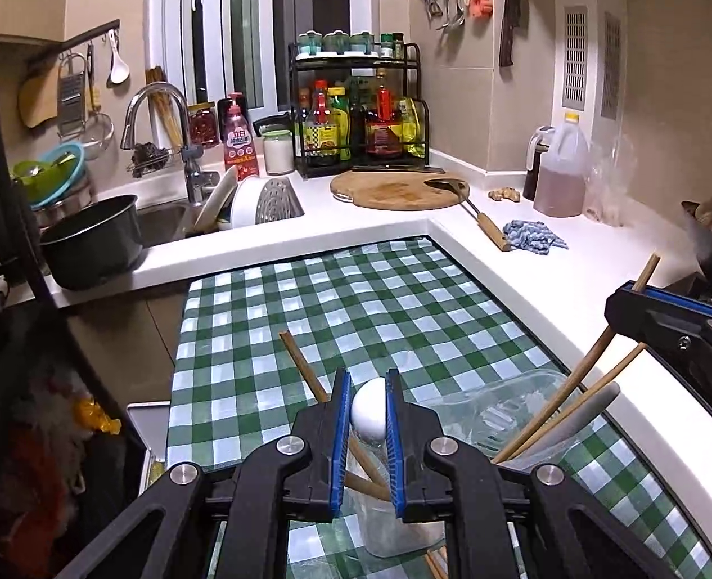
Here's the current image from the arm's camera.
Looking through the camera, the spot at pixel x=447, y=40 is about 0.77 m away.
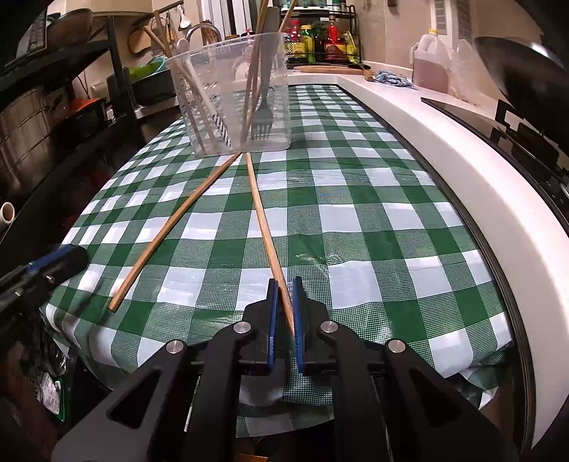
Looking through the camera, the spot at pixel x=264, y=379 is about 0.09 m away.
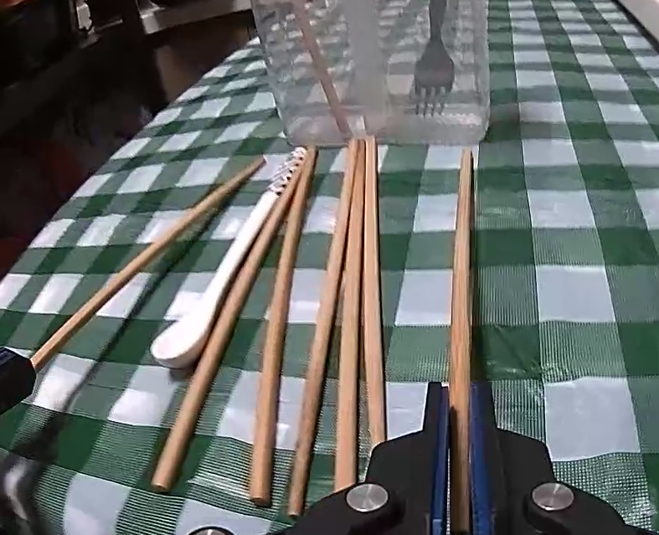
Looking through the camera, the spot at pixel x=609, y=205 is about 0.23 m away.
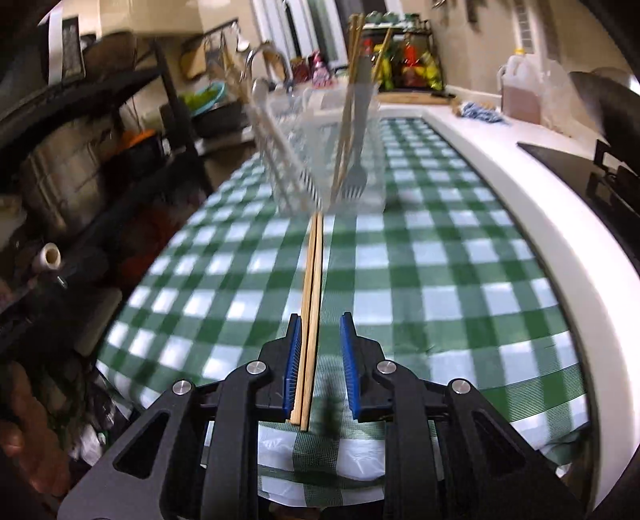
Looking through the camera, the spot at pixel x=296, y=54 is about 1.01 m away.
